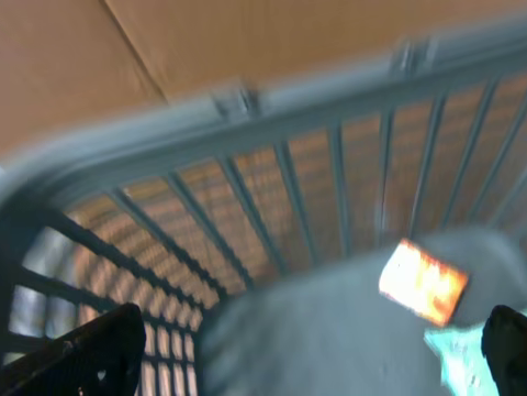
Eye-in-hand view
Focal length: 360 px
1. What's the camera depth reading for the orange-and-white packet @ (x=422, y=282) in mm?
356 mm.
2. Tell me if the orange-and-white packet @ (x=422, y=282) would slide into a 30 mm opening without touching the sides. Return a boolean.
False
